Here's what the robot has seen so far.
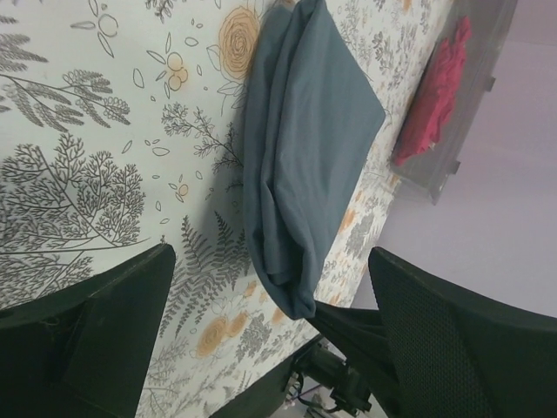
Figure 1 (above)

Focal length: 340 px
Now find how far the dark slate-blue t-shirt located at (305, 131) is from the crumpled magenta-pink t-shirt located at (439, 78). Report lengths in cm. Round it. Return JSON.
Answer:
{"value_cm": 49}
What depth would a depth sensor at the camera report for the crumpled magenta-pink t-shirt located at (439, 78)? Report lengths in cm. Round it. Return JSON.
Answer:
{"value_cm": 61}
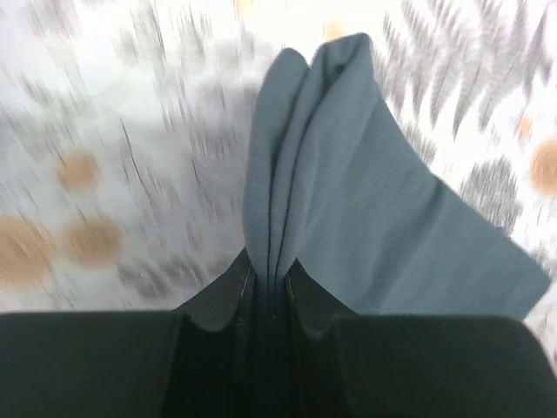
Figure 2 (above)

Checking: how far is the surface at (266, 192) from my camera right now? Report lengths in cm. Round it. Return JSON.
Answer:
{"value_cm": 12}
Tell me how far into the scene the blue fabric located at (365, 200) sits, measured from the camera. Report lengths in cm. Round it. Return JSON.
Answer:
{"value_cm": 20}
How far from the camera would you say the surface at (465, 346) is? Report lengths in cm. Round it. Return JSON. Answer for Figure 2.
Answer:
{"value_cm": 3}
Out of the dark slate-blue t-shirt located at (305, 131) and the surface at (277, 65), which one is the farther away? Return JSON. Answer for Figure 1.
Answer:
{"value": "dark slate-blue t-shirt located at (305, 131)"}
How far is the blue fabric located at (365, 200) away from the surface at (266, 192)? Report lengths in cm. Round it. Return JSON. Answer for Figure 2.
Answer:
{"value_cm": 10}
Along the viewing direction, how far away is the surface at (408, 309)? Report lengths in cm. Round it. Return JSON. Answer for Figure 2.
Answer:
{"value_cm": 23}
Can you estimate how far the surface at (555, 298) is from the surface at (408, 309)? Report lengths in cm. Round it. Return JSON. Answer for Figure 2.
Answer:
{"value_cm": 13}
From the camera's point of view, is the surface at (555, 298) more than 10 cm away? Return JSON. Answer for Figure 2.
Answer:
{"value": true}
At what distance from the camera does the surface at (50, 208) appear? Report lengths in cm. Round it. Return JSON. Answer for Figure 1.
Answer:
{"value_cm": 14}
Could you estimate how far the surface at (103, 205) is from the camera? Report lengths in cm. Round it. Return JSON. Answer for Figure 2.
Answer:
{"value_cm": 18}
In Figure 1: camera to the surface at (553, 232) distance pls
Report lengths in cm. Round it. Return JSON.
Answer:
{"value_cm": 74}
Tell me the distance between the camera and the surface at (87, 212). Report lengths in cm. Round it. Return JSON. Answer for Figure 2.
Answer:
{"value_cm": 18}
